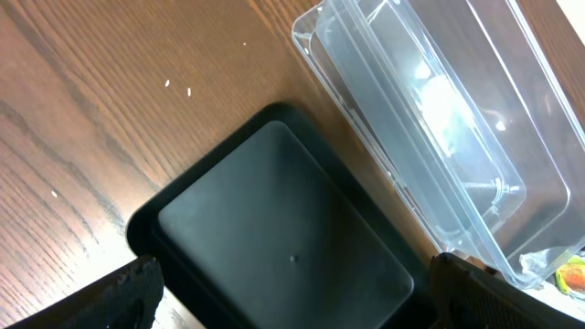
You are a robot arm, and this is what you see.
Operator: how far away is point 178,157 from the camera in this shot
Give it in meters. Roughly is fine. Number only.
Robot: 0.29
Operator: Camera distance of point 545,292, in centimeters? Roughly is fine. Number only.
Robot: 34
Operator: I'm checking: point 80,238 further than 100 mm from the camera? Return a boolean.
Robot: True
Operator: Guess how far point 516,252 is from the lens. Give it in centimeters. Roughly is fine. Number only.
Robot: 36
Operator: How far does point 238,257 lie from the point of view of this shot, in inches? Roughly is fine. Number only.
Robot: 12
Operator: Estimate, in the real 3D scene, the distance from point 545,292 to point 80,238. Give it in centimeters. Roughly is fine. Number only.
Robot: 49
